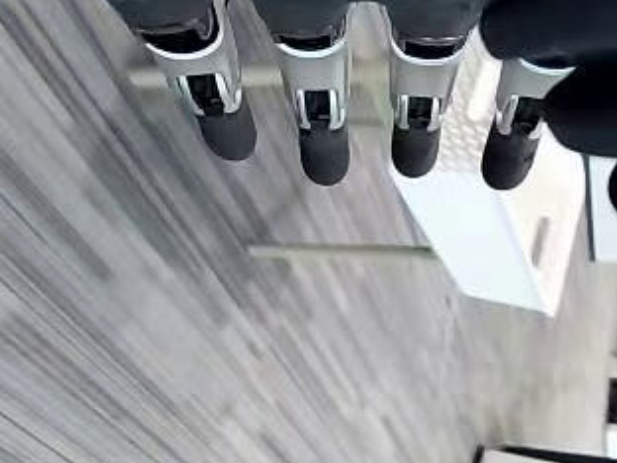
In this image, the depth of point <313, 448> is roughly 1272 millimeters.
The distance from point <279, 165> to point <582, 34> is 1086 millimeters.
Relative to the camera, point <279, 165> sits at a depth of 1141 millimeters.
Seen from the camera, point <20, 159> lies at a depth of 811 millimeters.
The distance between the lens and point <198, 157> is 1006 millimeters.
Looking through the camera, point <212, 12> is about 131 millimeters away.
